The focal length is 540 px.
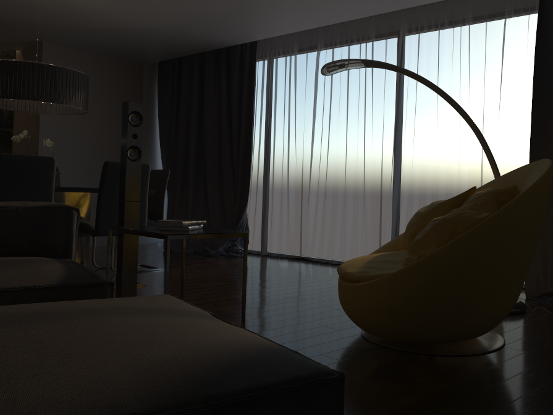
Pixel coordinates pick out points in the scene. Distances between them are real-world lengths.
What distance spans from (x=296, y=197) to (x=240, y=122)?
1.25 metres

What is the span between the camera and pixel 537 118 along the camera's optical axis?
4.11 m

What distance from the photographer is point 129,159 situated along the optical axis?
10.8ft

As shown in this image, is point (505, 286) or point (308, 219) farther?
point (308, 219)

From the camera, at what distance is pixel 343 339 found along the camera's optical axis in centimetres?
289

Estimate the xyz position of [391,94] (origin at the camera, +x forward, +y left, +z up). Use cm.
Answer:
(549, -118, 117)

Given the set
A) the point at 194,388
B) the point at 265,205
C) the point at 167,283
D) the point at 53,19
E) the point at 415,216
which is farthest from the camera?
the point at 265,205

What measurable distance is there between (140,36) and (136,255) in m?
3.82

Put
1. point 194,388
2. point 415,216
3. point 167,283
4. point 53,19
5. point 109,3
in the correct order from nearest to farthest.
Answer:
point 194,388 → point 167,283 → point 415,216 → point 109,3 → point 53,19

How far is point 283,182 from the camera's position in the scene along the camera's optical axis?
21.4 feet

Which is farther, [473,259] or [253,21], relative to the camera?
[253,21]

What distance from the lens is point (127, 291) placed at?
331 centimetres

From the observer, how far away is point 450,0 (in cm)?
499

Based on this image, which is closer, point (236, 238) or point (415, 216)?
point (415, 216)

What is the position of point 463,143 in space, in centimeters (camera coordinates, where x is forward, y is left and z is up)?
(491, -175, 60)

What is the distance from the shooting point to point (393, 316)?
2388mm

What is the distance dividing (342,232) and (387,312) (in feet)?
11.8

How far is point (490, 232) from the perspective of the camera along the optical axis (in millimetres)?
2216

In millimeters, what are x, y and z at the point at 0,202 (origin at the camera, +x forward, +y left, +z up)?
(2906, 1365, 28)

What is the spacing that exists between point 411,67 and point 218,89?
9.17 feet

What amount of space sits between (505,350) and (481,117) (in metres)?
2.73

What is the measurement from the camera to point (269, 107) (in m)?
6.69

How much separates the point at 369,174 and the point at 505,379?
11.8ft
